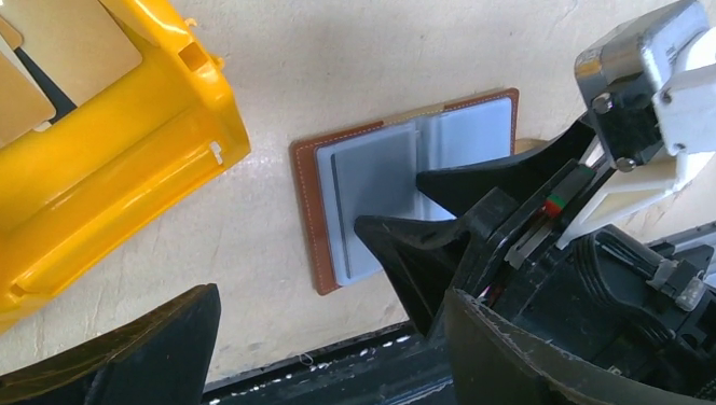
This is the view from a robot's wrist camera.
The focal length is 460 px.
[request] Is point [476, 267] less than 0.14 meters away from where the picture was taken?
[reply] no
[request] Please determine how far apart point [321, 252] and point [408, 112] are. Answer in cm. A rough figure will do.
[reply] 10 centimeters
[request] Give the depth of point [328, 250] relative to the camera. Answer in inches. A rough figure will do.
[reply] 11 inches
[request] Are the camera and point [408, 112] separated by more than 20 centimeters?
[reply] yes
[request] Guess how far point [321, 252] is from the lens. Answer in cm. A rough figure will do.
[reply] 28 centimeters
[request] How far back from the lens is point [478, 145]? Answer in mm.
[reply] 308 millimeters
